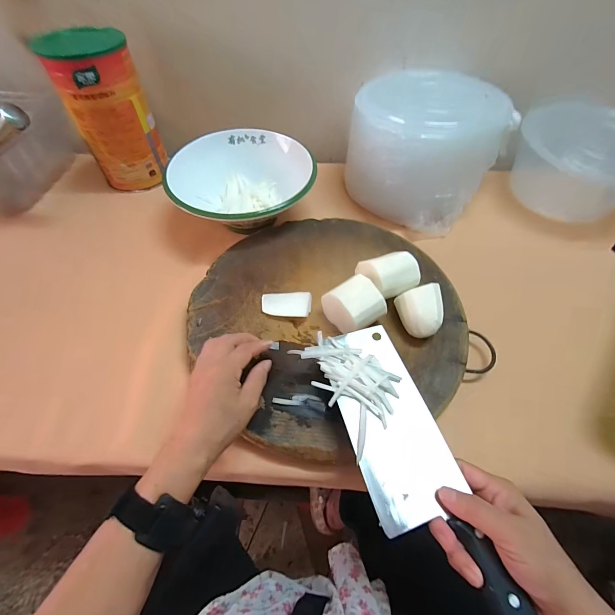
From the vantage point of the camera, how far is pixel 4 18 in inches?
22.81

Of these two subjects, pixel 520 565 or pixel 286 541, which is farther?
pixel 286 541

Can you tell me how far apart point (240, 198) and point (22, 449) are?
1.509 feet

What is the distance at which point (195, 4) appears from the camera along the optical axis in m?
0.641

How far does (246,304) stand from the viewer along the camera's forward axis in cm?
43.0

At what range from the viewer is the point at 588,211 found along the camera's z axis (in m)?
0.560

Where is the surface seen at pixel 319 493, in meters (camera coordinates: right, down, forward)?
(0.028, 0.458, 0.785)

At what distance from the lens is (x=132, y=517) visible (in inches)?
9.98

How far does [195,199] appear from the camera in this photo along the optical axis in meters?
0.529

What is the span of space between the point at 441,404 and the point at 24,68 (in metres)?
1.071

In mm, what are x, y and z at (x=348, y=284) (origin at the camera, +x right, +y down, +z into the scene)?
(50, -27, 384)

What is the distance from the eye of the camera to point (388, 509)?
0.865 ft

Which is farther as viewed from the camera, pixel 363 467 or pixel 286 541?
pixel 286 541

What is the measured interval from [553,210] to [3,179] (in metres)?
0.983

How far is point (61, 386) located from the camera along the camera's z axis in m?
0.417

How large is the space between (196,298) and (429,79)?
51.9 cm

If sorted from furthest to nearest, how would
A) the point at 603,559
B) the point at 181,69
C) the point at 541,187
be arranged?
the point at 603,559 → the point at 181,69 → the point at 541,187

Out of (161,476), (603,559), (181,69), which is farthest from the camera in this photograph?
(603,559)

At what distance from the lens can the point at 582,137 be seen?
0.524 m

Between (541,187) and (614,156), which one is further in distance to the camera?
(541,187)

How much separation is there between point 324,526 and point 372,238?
67.7 centimetres

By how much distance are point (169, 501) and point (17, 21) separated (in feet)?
2.803

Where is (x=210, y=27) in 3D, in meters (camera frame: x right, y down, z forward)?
(-0.205, -0.595, 0.678)
